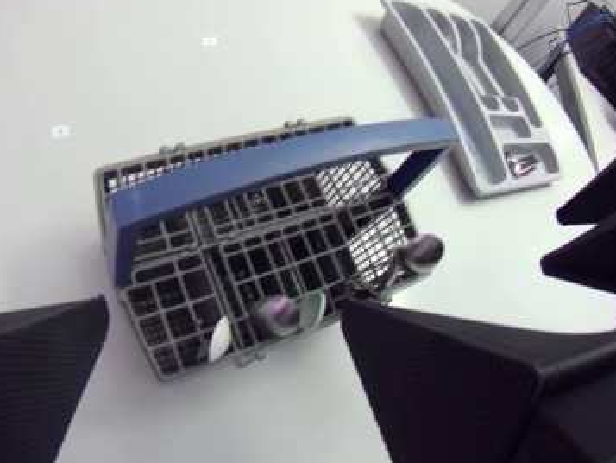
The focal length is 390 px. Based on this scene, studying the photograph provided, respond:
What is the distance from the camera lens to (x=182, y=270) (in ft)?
0.75

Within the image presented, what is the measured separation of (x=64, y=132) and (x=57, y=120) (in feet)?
0.07

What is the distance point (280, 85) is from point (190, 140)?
0.15 meters

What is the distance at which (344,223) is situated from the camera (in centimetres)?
29.0

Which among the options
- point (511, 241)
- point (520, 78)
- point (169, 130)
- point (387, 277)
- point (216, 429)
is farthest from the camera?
point (520, 78)

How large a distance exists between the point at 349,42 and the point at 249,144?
1.256ft

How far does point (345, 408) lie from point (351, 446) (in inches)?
1.59

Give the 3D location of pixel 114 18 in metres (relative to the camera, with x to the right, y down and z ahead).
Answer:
(-0.254, -0.296, 0.431)

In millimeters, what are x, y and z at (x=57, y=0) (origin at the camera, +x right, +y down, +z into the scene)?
(-349, -341, 411)

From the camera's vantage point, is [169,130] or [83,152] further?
[169,130]

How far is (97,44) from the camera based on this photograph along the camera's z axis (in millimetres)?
406

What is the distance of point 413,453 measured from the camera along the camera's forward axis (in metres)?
0.08

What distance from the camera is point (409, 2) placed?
58.9 cm

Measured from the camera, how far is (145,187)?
14.7 centimetres

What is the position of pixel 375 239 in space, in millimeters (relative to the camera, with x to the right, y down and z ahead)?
(51, 6, 295)

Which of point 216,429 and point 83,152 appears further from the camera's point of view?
point 83,152

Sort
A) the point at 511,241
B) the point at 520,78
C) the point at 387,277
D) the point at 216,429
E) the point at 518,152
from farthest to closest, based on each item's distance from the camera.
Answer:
the point at 520,78
the point at 518,152
the point at 511,241
the point at 216,429
the point at 387,277

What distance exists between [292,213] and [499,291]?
361 millimetres

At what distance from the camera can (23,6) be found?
1.270 feet

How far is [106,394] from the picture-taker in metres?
0.28

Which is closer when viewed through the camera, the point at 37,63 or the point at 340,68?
the point at 37,63

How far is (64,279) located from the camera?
30.2cm

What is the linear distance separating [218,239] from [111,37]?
36.7 centimetres
